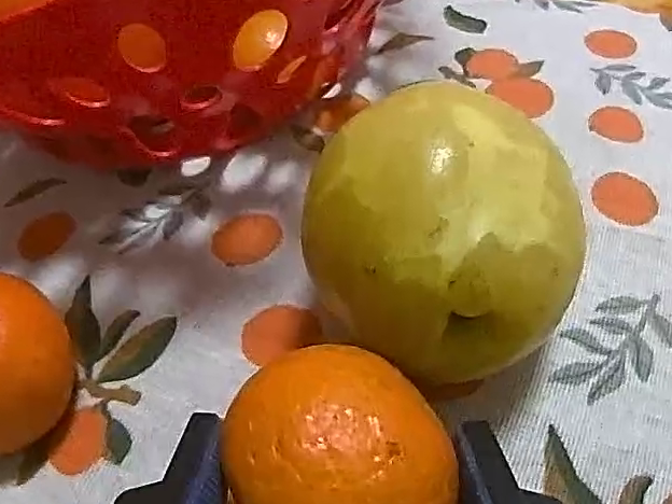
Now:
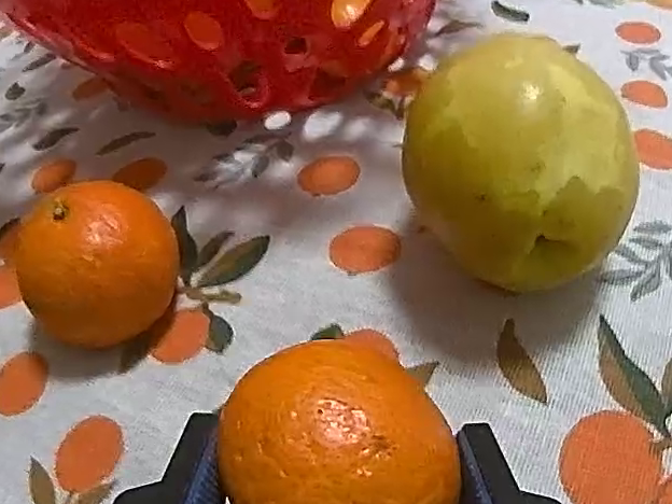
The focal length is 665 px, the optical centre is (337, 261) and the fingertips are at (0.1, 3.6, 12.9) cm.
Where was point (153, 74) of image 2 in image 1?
[45, 130]
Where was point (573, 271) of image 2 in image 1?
[503, 359]
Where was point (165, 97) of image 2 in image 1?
[66, 148]
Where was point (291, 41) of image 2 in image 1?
[193, 88]
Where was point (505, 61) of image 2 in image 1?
[408, 106]
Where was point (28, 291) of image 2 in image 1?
out of view
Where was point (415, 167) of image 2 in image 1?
[309, 235]
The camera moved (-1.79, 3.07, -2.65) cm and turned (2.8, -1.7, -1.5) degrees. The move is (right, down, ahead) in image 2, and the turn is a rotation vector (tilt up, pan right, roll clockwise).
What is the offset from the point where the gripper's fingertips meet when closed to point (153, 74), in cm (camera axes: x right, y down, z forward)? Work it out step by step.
Match in image 1: (45, 130)
Lens distortion: large, but it mostly cancels out here
Corrected for the turn = (45, 130) rotated by (-2.8, 1.7, 1.5) degrees = (74, 158)
Parallax in y = 158 - 74 = 84 px
Pixels from centre = 158 - 261 = -103 px
Depth = (focal length * move down - pixels from centre * move ahead) / parallax = (665 * 3.07 - (-103) * (-2.65)) / 84 = (2041.55 - 272.95) / 84 = 1768.6 / 84 = 21.1 cm
Right of the camera ≈ -6.2 cm
Down from the camera ≈ -6.3 cm
Offset = (right, down, depth) - fingertips = (-6.2, -6.3, 21.1) - (0.1, 3.6, 12.9) = (-6.3, -9.9, 8.2) cm
Between the fingers? no
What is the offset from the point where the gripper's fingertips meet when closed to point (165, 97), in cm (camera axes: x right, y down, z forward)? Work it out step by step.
Match in image 1: (66, 148)
Lens distortion: large, but it mostly cancels out here
Corrected for the turn = (66, 148) rotated by (-2.8, 1.7, 1.5) degrees = (93, 176)
Parallax in y = 176 - 97 = 79 px
Pixels from centre = 176 - 261 = -85 px
Depth = (focal length * move down - pixels from centre * move ahead) / parallax = (665 * 3.07 - (-85) * (-2.65)) / 79 = (2041.55 - 225.25) / 79 = 1816.3 / 79 = 23.0 cm
Right of the camera ≈ -6.2 cm
Down from the camera ≈ -6.0 cm
Offset = (right, down, depth) - fingertips = (-6.2, -6.0, 23.0) - (0.1, 3.6, 12.9) = (-6.3, -9.6, 10.1) cm
Between the fingers? no
